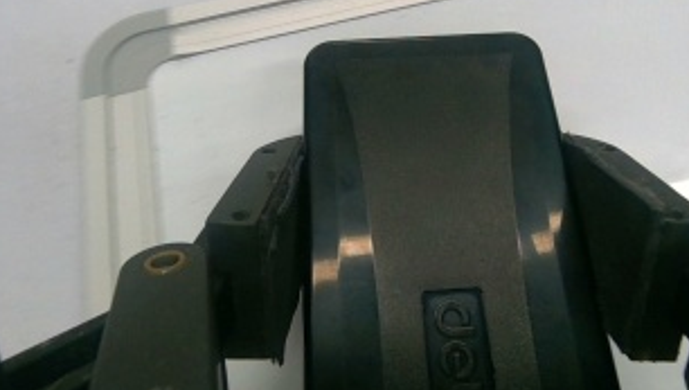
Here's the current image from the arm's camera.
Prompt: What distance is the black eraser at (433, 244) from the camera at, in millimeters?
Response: Looks like 78 mm.

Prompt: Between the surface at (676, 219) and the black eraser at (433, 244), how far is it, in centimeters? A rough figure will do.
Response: 3 cm

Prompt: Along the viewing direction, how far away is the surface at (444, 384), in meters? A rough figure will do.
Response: Roughly 0.07 m.

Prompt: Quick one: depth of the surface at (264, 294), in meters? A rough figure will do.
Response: Roughly 0.07 m.

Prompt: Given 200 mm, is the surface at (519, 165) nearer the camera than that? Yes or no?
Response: Yes

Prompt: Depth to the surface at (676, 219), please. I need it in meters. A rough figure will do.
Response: I'd say 0.06 m.

